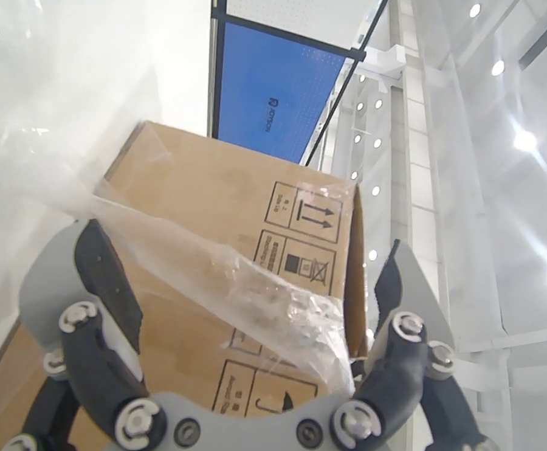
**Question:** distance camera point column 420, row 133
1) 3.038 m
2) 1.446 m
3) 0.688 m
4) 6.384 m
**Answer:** 4

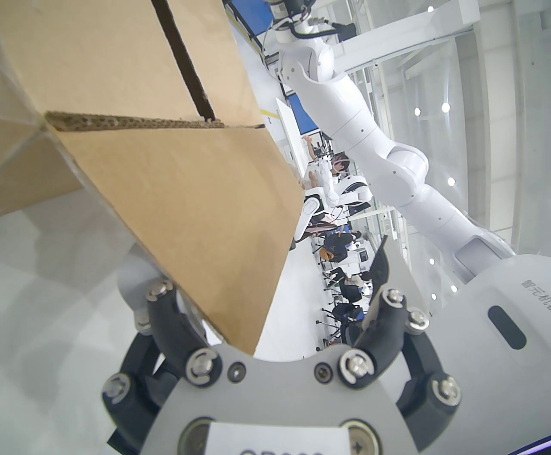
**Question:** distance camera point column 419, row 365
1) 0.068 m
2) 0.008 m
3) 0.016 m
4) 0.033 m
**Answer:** 1

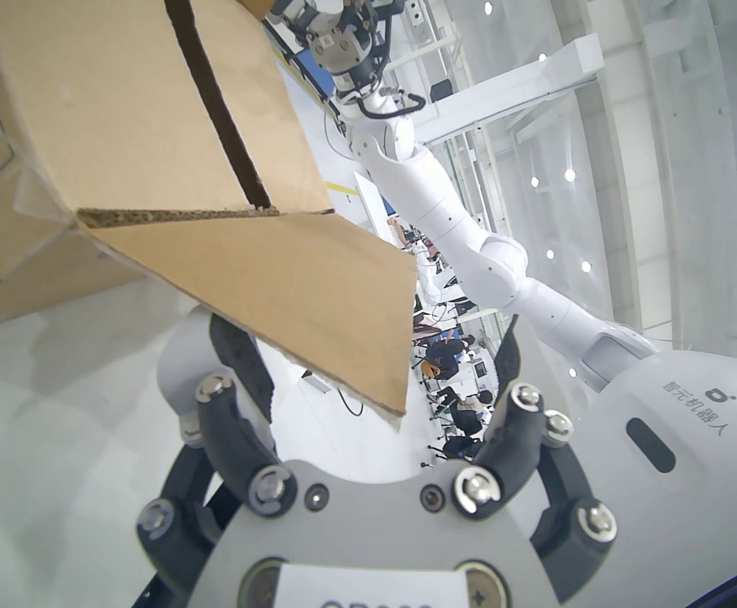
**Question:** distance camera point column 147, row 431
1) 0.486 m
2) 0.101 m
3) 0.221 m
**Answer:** 3

